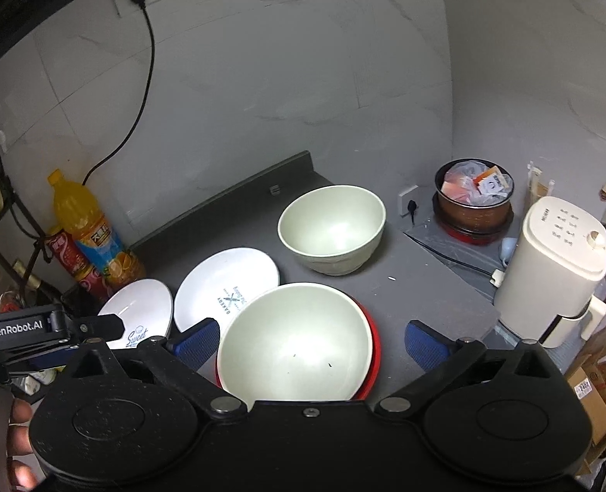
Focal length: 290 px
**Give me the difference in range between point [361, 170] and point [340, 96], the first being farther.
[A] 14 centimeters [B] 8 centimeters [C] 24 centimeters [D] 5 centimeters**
[A] 14 centimeters

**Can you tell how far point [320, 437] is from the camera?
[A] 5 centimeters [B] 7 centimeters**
[A] 5 centimeters

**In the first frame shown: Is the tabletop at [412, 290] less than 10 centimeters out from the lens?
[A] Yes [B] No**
[B] No

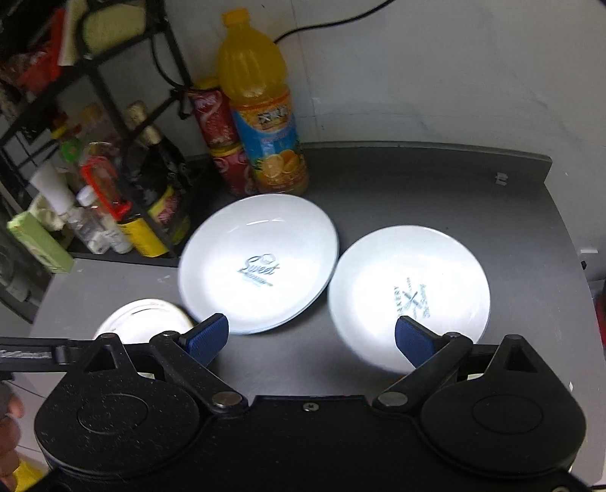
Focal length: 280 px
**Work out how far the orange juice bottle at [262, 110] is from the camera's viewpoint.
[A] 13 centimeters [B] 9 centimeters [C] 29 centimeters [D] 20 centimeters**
[C] 29 centimeters

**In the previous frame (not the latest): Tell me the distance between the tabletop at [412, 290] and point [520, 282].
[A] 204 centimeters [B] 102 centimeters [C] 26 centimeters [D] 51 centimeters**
[C] 26 centimeters

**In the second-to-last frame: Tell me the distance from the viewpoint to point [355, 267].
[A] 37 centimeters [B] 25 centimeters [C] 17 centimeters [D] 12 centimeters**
[A] 37 centimeters

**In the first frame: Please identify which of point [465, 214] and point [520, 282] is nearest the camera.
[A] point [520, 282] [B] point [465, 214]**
[A] point [520, 282]

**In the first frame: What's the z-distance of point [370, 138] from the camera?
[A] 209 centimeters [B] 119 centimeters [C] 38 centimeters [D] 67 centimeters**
[D] 67 centimeters

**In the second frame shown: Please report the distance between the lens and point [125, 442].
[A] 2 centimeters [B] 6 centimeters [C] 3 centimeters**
[C] 3 centimeters

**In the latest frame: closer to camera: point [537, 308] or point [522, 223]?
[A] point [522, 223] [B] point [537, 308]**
[B] point [537, 308]

